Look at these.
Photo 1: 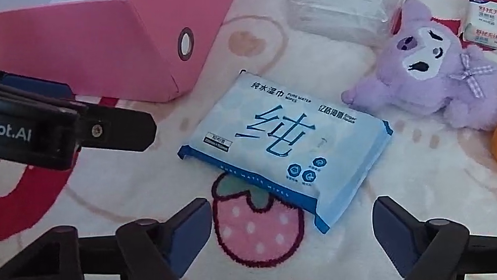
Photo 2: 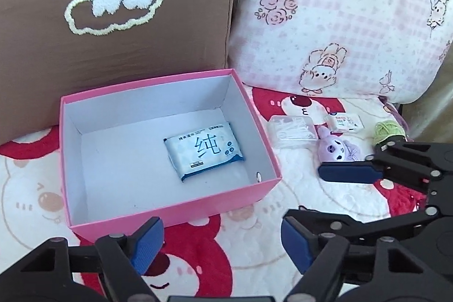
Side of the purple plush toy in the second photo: right.
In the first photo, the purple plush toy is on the right.
